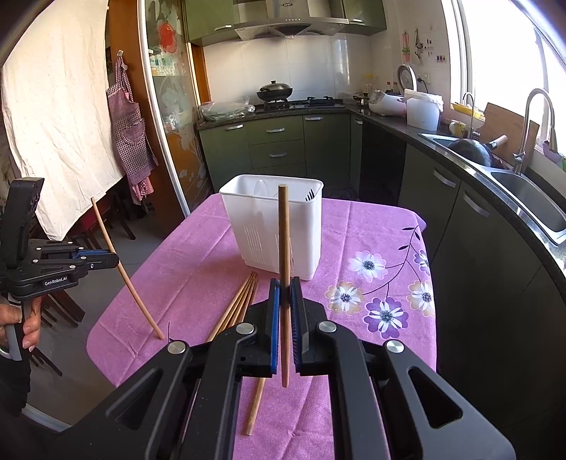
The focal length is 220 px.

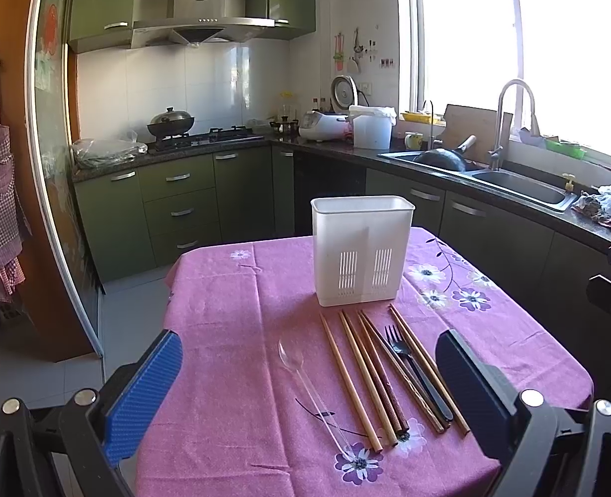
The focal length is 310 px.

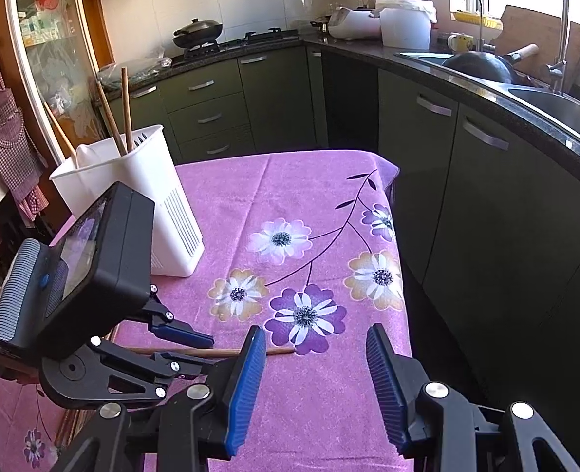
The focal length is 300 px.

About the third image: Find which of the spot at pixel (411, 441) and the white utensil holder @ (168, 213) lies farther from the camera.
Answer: That would be the white utensil holder @ (168, 213).
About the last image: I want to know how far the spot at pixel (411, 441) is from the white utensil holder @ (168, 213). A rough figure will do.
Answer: Estimated: 27cm.
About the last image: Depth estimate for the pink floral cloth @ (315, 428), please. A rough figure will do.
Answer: I'd estimate 19cm.
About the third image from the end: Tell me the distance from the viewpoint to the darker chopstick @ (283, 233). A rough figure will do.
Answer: 12cm from the camera.
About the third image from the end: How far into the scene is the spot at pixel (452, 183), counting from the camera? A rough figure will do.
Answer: The camera is 57cm from the spot at pixel (452, 183).
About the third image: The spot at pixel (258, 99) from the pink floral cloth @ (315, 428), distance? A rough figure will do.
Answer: I get 178cm.
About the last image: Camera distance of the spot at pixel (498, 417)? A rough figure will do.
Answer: I'd say 6cm.
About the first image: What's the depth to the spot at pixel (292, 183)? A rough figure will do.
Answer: I'd estimate 31cm.
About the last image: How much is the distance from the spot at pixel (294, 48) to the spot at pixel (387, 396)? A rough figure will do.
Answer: It's about 182cm.
